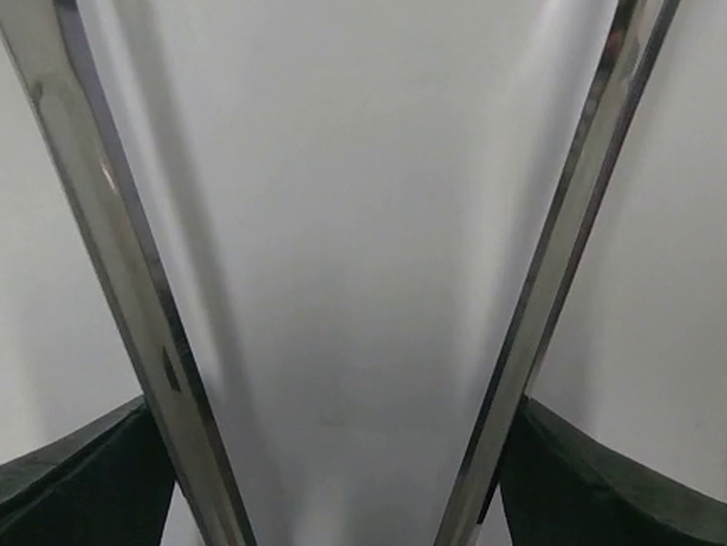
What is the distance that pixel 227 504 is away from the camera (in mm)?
154

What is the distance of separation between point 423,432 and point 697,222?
7.1 centimetres

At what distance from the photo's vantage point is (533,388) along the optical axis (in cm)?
14.3

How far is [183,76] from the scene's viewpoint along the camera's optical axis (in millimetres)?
128

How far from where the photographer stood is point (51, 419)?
0.500 feet

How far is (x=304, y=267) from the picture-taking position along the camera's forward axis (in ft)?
0.456

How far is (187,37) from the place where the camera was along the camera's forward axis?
0.126m

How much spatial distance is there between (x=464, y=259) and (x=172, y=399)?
0.069 meters

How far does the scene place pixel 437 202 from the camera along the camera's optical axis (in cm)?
13.2

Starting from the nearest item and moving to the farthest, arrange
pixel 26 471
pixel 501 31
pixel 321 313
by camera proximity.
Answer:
pixel 26 471 → pixel 501 31 → pixel 321 313

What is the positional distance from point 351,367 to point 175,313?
4.0 centimetres

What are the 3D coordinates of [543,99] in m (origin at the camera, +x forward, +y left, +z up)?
(0.125, -0.033, 0.032)

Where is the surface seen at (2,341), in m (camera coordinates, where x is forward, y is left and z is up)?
(0.147, 0.082, -0.016)

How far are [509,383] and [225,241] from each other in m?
0.068

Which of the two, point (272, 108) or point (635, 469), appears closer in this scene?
point (635, 469)

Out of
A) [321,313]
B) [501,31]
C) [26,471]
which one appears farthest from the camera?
[321,313]

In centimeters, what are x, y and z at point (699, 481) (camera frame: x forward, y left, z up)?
(14.4, -7.5, -4.7)

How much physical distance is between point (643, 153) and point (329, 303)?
0.068 m

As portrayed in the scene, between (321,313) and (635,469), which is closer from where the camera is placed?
(635,469)

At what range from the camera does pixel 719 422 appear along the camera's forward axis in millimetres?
140

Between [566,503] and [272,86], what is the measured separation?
90mm

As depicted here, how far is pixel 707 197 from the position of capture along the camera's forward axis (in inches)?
5.01

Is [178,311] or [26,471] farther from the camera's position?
[178,311]
